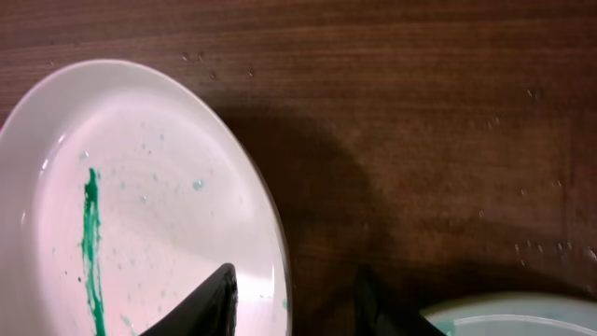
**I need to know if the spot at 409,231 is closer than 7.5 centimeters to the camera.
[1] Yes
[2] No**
2

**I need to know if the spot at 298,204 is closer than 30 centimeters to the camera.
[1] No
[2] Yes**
2

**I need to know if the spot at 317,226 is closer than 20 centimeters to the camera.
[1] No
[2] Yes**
2

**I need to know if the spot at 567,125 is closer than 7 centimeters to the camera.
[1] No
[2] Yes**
1

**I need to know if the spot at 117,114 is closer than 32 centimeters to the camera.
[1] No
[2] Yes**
2

